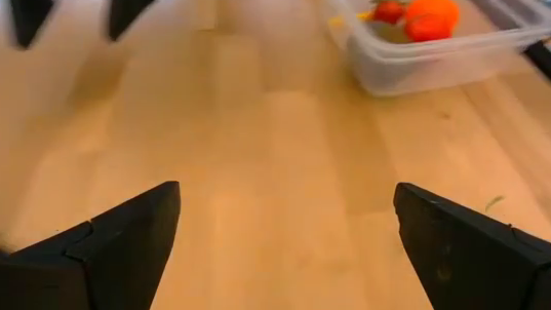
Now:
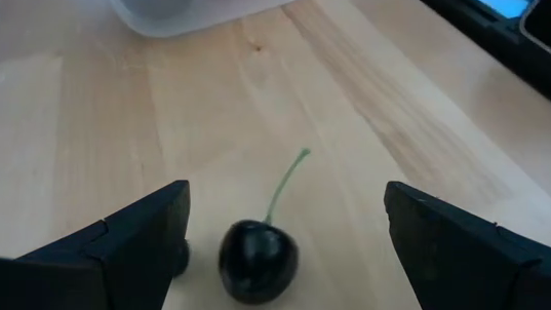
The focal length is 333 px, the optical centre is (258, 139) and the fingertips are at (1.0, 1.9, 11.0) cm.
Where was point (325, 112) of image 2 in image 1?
[499, 176]
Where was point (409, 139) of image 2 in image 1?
out of view
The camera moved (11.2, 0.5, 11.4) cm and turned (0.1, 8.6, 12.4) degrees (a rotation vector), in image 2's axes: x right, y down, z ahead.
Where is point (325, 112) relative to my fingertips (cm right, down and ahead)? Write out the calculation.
Match in image 1: (499, 176)
Lens distortion: small
Corrected for the turn = (499, 176) rotated by (-0.1, -8.6, -12.4) degrees = (432, 130)
Disparity in x = 432 - 325 = 107 px
Pixels from centre = 432 - 258 = 174 px
Depth = (focal length * move right - pixels from centre * move ahead) / disparity = (333 * 11.2 - 174 * 11.4) / 107 = (3729.6 - 1983.6) / 107 = 1746 / 107 = 16.3 cm
Right of the camera = (x - centre x) * depth / focal length = (325 - 258) * 16.3 / 333 = 3.3 cm
Down from the camera = (y - centre y) * depth / focal length = (112 - 139) * 16.3 / 333 = -1.3 cm
Offset = (right, down, depth) - fingertips = (3.3, -1.3, 16.3) - (1.0, 1.9, 11.0) = (2.3, -3.2, 5.3) cm
Between the fingers? no
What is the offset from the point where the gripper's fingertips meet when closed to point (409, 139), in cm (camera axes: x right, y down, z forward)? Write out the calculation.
Match in image 1: out of view, so can't triangulate
Depth ≈ 14.9 cm
Right of the camera = (x - centre x) * depth / focal length = (409 - 258) * 14.9 / 333 = 6.8 cm
Down from the camera = (y - centre y) * depth / focal length = (139 - 139) * 14.9 / 333 = 0.0 cm
Offset = (right, down, depth) - fingertips = (6.8, 0.0, 14.9) - (1.0, 1.9, 11.0) = (5.8, -1.9, 3.9) cm
Between the fingers? no
